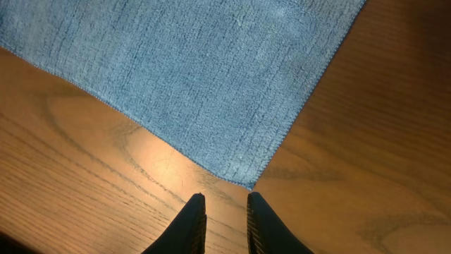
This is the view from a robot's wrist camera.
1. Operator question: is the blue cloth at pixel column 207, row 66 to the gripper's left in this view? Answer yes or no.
yes
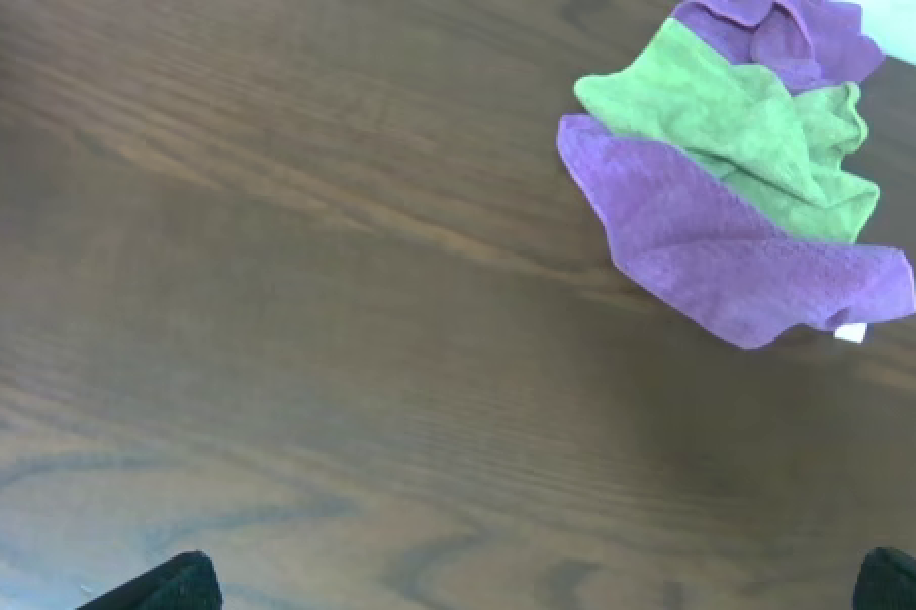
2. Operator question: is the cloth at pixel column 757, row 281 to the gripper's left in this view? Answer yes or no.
no
